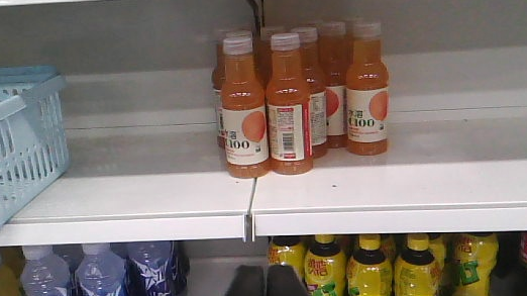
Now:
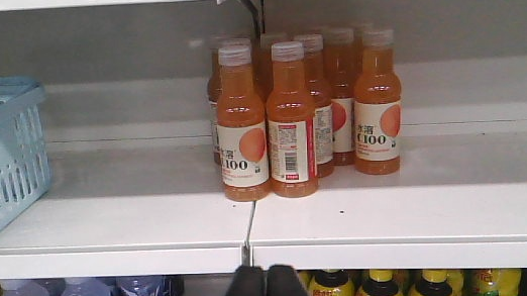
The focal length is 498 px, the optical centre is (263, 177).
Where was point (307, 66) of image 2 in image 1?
[303, 55]
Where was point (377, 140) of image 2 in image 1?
[366, 124]
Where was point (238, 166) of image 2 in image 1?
[241, 145]
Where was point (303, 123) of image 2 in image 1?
[299, 106]
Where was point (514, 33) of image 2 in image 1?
[493, 27]
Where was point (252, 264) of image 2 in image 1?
[254, 233]
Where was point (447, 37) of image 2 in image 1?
[432, 31]
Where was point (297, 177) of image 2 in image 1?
[294, 155]
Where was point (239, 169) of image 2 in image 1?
[242, 148]
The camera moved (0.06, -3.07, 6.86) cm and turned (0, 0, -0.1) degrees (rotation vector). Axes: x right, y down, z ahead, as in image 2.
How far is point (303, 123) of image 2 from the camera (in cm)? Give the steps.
In image 1: (299, 106)
Lens distortion: small
Without the rotation = (299, 106) rotated by (0, 0, 0.1) degrees = (299, 106)
Disparity in y = 106 − 123 = -17 px
Pixels from centre = 106 − 177 = -71 px
Depth = (focal length × move down − pixels from centre × move ahead) ÷ disparity = (498 × (-3.07) − (-71) × 6.86) ÷ (-17) = (-1528.86 − (-487.06)) ÷ (-17) = -1041.8 ÷ (-17) = 61.3 cm
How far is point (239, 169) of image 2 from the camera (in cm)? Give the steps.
In image 1: (242, 148)
Lens distortion: small
Without the rotation = (242, 148) rotated by (0, 0, 0.1) degrees = (242, 148)
Disparity in y = 148 − 169 = -21 px
Pixels from centre = 148 − 177 = -29 px
Depth = (focal length × move down − pixels from centre × move ahead) ÷ disparity = (498 × (-3.07) − (-29) × 6.86) ÷ (-21) = (-1528.86 − (-198.94)) ÷ (-21) = -1329.92 ÷ (-21) = 63.3 cm
